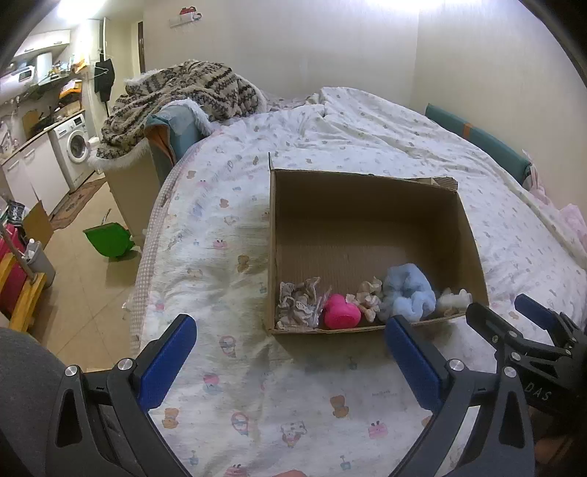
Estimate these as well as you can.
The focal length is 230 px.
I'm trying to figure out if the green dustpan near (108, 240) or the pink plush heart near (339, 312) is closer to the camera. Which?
The pink plush heart
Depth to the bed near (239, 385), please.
Approx. 21.4 cm
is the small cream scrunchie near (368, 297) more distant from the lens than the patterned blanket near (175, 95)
No
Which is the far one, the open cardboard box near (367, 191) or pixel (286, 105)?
Pixel (286, 105)
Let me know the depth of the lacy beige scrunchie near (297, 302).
Approx. 25.5 cm
